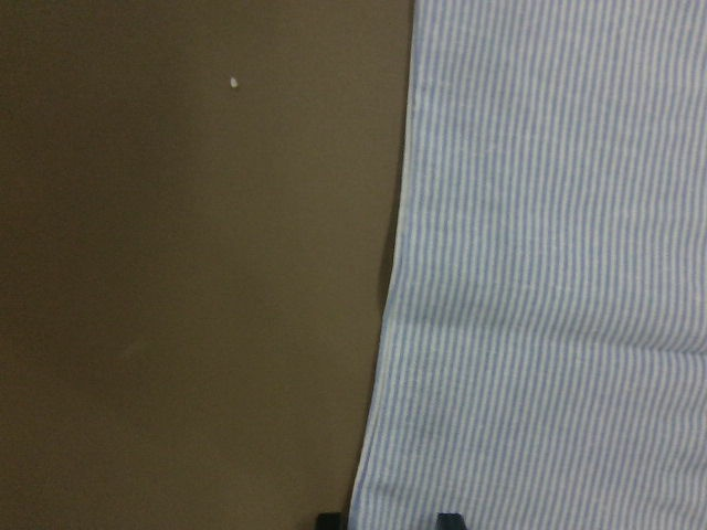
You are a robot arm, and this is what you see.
Let me know the depth of the spot at pixel x=227, y=285. (Unit: cm) Format: JSON Answer: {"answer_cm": 15.1}
From the spot at pixel x=590, y=421, how far is the spot at pixel x=151, y=440 in cm? Format: JSON Answer: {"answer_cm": 13.1}
In the actual world, the spot at pixel x=227, y=285 is how far from the spot at pixel x=10, y=69 in cm? Format: JSON Answer: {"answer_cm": 8.8}
